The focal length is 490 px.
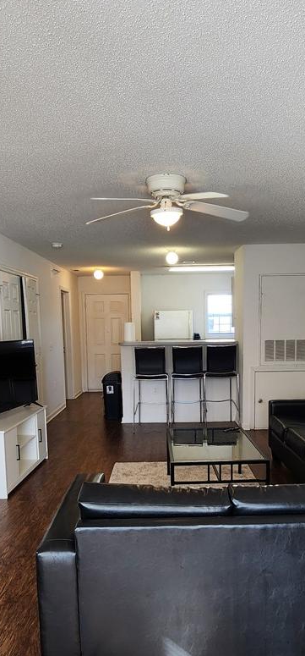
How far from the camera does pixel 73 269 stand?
28.5ft

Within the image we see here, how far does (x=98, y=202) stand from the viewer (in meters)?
4.10

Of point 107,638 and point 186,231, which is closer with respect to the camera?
point 107,638

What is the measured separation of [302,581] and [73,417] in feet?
20.2

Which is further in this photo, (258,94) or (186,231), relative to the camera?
(186,231)

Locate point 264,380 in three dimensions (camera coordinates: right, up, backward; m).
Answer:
(1.48, -0.71, -6.40)

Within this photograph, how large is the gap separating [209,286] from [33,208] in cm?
572

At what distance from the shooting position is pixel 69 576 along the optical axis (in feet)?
5.52

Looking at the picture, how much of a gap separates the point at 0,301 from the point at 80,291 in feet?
15.3

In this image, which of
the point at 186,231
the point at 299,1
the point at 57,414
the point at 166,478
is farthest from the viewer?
the point at 57,414

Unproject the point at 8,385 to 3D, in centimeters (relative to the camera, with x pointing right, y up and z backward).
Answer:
(-139, -58, -478)

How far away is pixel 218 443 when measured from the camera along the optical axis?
13.7ft

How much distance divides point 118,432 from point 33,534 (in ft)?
10.7

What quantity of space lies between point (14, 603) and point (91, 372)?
25.0 ft

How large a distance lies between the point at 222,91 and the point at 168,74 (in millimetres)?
279

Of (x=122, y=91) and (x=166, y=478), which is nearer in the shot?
(x=122, y=91)

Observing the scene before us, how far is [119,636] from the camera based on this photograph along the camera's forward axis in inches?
67.3

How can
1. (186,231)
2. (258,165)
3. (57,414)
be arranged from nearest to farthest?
(258,165) < (186,231) < (57,414)

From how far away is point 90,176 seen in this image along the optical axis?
135 inches

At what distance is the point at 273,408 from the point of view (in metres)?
5.02

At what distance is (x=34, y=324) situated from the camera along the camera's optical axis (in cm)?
659

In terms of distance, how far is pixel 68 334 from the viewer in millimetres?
8924

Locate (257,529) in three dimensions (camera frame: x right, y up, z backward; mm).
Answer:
(377, -726, -1693)
